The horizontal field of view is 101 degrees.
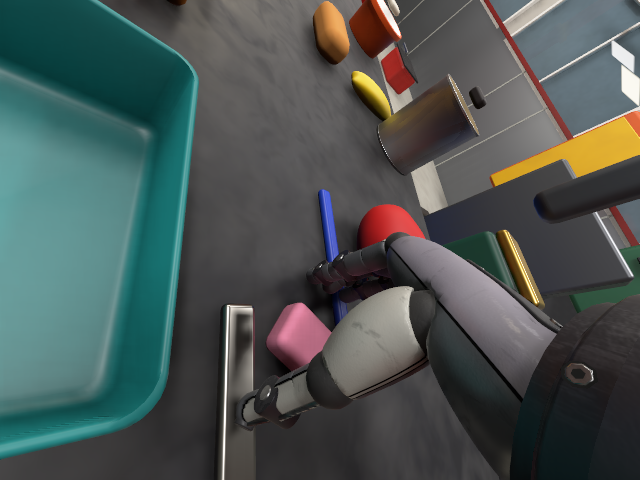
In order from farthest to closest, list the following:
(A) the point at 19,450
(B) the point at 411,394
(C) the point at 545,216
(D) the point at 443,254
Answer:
1. (C) the point at 545,216
2. (B) the point at 411,394
3. (D) the point at 443,254
4. (A) the point at 19,450

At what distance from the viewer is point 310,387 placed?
0.087m

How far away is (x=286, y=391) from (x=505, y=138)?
5330mm

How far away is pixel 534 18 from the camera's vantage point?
4263 mm

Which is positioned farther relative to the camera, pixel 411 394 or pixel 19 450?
pixel 411 394

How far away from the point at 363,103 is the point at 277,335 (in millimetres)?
377

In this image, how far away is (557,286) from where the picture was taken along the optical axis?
1.752m

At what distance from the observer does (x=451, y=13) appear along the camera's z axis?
17.664 ft

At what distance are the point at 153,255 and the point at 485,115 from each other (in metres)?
5.667

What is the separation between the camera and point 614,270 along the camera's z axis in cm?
158.9

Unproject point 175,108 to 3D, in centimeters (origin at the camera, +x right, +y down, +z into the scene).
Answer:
(-6.6, -6.0, 12.1)

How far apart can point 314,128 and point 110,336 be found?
0.236 m

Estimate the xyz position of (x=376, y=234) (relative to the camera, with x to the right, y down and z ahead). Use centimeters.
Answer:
(4.6, -0.5, 21.6)

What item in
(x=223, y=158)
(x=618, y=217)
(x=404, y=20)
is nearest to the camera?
(x=223, y=158)

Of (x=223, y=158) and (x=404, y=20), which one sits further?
(x=404, y=20)

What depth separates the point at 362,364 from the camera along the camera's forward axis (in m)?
0.077

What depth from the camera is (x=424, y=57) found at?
18.470ft

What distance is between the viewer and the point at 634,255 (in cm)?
259.1

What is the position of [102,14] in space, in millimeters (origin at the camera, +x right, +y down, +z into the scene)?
(-76, -79, 92)

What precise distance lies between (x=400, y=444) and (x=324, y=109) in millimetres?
321

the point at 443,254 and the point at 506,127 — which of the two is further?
the point at 506,127

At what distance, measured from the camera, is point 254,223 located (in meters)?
0.170

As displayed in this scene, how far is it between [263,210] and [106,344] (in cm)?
10.8
